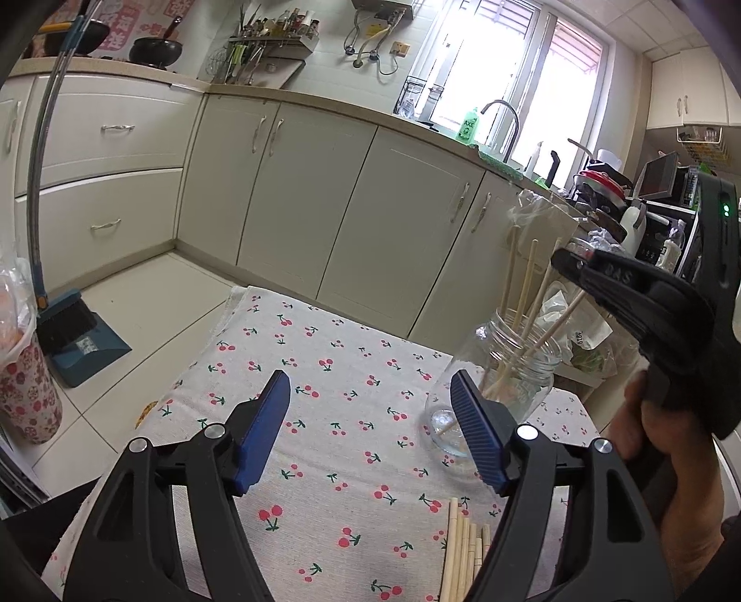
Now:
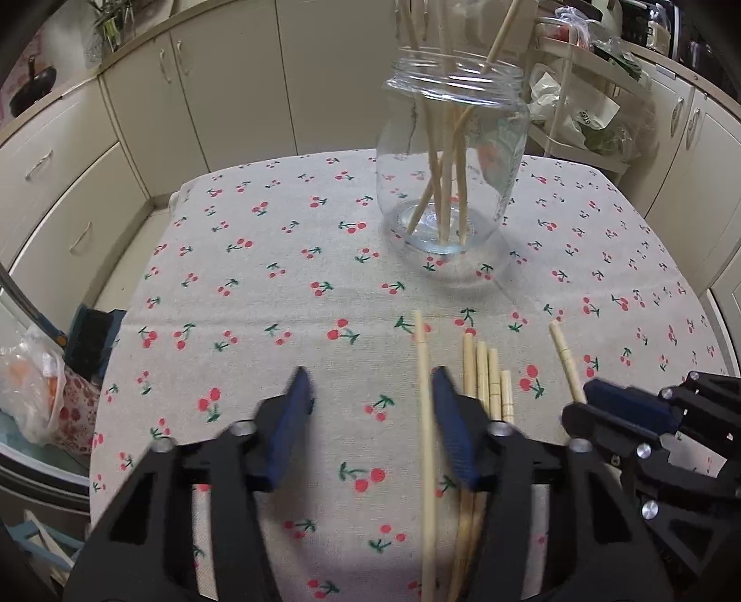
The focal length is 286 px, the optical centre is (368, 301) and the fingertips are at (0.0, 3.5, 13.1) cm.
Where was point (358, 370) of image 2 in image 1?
[391, 523]
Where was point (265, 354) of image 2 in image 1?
[324, 493]
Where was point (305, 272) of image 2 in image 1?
[360, 440]
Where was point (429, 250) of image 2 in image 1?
[447, 450]
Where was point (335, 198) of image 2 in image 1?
[385, 383]
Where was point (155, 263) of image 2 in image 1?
[221, 360]
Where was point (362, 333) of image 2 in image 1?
[398, 499]
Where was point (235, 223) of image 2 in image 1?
[303, 367]
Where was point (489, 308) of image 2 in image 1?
[478, 499]
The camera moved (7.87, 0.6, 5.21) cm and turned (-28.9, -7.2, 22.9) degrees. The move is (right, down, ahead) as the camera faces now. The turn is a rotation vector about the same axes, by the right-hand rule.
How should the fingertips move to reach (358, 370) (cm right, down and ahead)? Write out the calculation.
In image 1: (391, 523)
Lens distortion: too large to triangulate
Depth by eye ≈ 13.2 cm
Right of the camera = (x − centre x) × depth ÷ focal length = (358 − 368) × 13.2 ÷ 286 = -0.5 cm
Down from the camera = (y − centre y) × depth ÷ focal length = (370 − 301) × 13.2 ÷ 286 = 3.2 cm
Offset = (right, down, depth) − fingertips = (-0.5, 3.2, 13.2) − (0.0, 3.5, 13.1) = (-0.5, -0.3, 0.1) cm
Would the fingertips close on that exact spot? yes
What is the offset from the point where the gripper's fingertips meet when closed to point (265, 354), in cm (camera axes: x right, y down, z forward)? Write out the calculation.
In image 1: (324, 493)
Lens distortion: too large to triangulate
Depth by eye ≈ 13.7 cm
Right of the camera ≈ -5.2 cm
Down from the camera ≈ 2.7 cm
Offset = (right, down, depth) − fingertips = (-5.2, 2.7, 13.7) − (0.0, 3.5, 13.1) = (-5.2, -0.8, 0.6) cm
Would the fingertips close on that exact spot? no
